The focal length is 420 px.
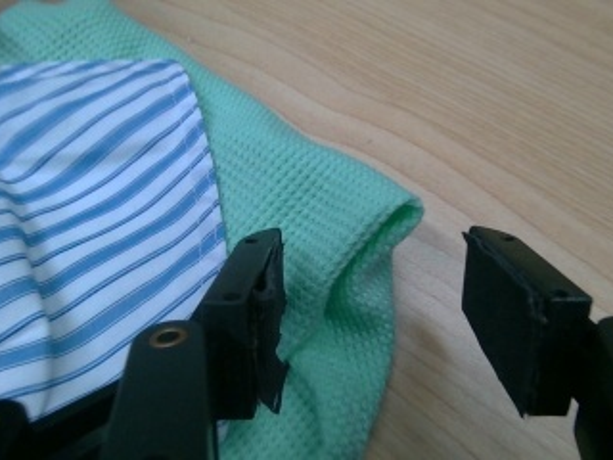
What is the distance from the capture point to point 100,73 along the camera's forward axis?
0.15 metres

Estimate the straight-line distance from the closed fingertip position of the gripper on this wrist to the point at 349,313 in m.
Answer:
0.02

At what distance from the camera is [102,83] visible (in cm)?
14.6

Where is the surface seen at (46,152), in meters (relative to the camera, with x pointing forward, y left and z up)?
(0.140, 0.083, 0.025)

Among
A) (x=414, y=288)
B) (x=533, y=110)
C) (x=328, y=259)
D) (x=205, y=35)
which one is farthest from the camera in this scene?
(x=205, y=35)

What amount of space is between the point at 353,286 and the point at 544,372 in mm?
54

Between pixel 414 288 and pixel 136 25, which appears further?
pixel 136 25

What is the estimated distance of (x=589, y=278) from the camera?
125 millimetres

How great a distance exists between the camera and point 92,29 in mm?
154

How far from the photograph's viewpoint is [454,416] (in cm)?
11.0

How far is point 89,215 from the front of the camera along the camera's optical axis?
13.4 cm

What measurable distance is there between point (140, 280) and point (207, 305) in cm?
6.4

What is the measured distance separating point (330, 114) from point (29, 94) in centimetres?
10.3

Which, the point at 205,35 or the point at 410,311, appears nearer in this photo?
the point at 410,311

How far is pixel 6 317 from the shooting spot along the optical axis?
0.11 m

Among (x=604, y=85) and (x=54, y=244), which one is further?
(x=604, y=85)

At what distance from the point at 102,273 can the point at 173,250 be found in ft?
0.07

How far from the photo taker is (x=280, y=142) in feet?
0.43

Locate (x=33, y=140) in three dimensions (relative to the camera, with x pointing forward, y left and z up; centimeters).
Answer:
(14.1, 8.8, 2.9)

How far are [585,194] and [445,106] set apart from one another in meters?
0.06

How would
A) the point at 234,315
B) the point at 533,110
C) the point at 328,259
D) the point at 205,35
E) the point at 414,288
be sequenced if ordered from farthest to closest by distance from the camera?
the point at 205,35 → the point at 533,110 → the point at 414,288 → the point at 328,259 → the point at 234,315

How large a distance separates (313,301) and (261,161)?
0.162 ft

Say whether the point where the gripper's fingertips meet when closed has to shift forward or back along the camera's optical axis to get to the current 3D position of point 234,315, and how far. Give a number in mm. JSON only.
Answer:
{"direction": "back", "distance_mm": 44}

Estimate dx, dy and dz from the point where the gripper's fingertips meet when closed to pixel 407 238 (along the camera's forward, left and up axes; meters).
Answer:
(0.024, -0.016, 0.004)

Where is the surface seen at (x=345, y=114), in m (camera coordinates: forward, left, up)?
(0.162, -0.016, 0.045)

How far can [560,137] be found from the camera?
151 millimetres

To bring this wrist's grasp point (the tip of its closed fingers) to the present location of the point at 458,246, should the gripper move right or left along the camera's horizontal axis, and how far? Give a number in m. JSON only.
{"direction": "right", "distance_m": 0.032}
